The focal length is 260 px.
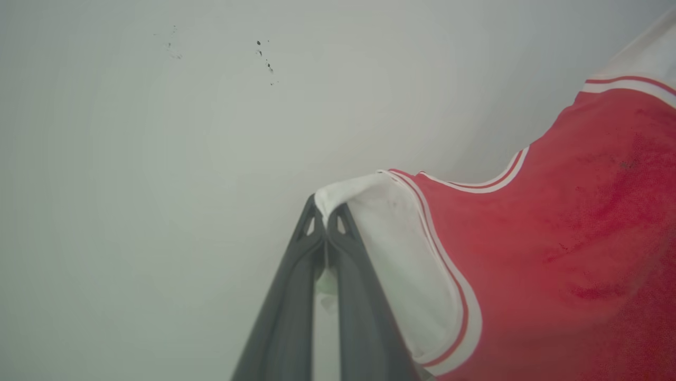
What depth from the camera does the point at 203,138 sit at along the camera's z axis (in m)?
0.36

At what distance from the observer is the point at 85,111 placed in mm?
308

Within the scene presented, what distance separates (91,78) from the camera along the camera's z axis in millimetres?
305

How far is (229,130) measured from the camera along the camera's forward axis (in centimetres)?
36.5

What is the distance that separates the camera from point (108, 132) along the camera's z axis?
0.32m

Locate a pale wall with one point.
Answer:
[132,159]
